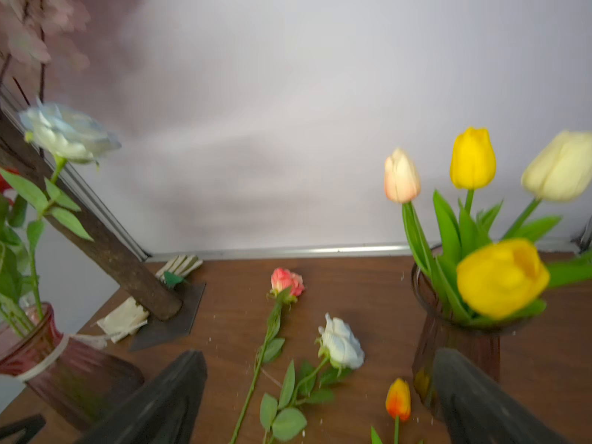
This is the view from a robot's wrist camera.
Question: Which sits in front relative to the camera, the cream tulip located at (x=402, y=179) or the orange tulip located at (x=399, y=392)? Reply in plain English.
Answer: That's the cream tulip.

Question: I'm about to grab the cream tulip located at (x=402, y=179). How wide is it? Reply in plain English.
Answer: Around 30 mm across.

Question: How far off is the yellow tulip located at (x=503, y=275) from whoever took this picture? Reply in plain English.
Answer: That's 124 mm.

